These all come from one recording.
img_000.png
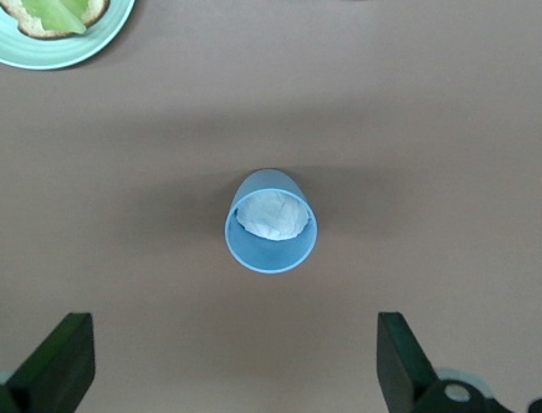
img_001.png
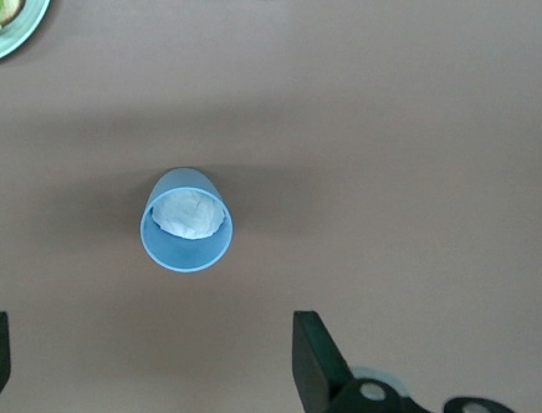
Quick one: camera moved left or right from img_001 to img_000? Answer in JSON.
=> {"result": "left"}
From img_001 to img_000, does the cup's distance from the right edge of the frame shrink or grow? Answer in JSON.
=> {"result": "shrink"}
